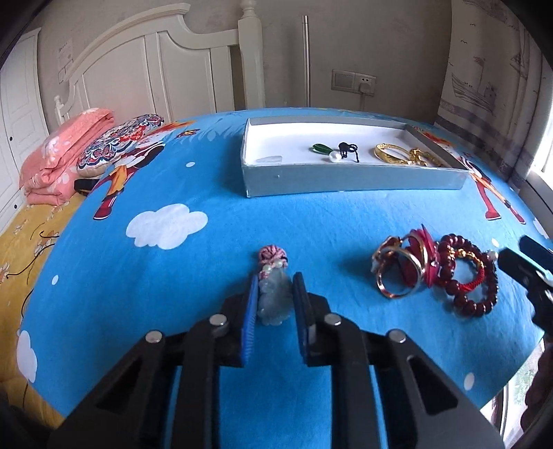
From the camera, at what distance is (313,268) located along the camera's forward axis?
0.143 meters

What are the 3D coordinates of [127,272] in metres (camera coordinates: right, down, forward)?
(-0.122, 0.037, 0.141)

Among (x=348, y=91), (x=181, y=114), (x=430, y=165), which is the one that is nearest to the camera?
(x=430, y=165)

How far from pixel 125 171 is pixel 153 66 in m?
0.782

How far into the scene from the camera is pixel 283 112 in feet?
1.393

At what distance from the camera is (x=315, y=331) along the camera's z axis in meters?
0.073

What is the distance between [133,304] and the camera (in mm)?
121

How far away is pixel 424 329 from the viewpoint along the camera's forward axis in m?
0.102

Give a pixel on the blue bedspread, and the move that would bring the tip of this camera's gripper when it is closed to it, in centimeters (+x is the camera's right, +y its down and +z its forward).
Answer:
(207, 276), offset (-4.7, 0.0, 1.0)

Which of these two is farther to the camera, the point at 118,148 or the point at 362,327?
the point at 118,148

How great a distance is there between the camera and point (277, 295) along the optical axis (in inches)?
4.55

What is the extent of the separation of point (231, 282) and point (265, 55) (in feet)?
2.824

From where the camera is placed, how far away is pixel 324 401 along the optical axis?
8.1cm

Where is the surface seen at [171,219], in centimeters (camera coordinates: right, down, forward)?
(-9.9, -0.8, 18.6)

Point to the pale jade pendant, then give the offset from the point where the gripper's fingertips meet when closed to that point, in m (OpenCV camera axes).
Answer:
(274,299), offset (-0.001, 0.006, -0.016)

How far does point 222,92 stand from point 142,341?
0.899 m

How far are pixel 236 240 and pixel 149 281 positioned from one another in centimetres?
7.6

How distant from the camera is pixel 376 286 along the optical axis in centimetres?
12.9
